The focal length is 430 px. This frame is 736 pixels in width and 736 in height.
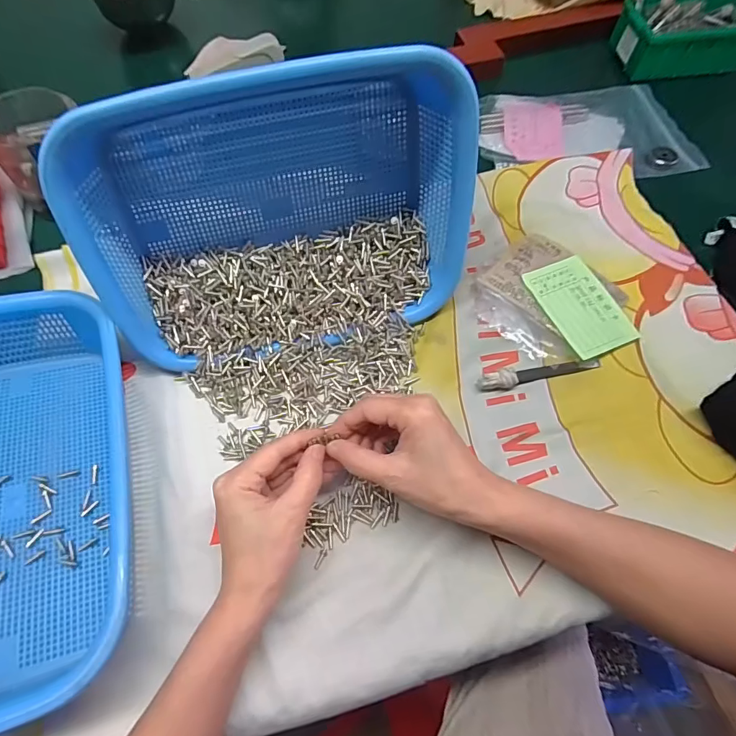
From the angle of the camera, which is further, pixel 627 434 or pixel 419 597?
pixel 627 434

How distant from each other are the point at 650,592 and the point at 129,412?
39.6 cm

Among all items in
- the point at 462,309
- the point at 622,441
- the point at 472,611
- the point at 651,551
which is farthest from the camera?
the point at 462,309

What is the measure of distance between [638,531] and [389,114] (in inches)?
13.47

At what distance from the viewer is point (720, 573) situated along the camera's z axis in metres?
0.263

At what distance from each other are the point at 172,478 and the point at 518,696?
42.0 cm

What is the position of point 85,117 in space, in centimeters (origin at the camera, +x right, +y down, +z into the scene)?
(-16.4, -14.4, 24.0)

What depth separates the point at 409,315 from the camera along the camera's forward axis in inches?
15.53

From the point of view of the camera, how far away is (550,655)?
0.479 metres

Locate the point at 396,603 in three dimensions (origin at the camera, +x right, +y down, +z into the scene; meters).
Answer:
(0.018, 0.163, 0.294)

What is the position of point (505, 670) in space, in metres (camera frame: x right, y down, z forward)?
(0.147, 0.333, 0.477)

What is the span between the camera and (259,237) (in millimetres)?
375

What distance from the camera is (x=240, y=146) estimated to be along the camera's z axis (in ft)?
1.104

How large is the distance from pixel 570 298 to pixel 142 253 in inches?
14.87

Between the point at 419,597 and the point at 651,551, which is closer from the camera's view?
the point at 651,551

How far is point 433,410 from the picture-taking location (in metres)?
0.273

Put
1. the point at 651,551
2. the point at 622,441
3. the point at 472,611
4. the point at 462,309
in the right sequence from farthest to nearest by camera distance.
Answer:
the point at 462,309
the point at 622,441
the point at 472,611
the point at 651,551

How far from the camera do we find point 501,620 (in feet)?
0.956

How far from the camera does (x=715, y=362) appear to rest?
0.377 m

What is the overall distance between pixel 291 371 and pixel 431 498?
169 mm

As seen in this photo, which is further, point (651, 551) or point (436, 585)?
point (436, 585)

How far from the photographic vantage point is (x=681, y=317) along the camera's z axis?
411mm

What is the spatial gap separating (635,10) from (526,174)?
289 millimetres
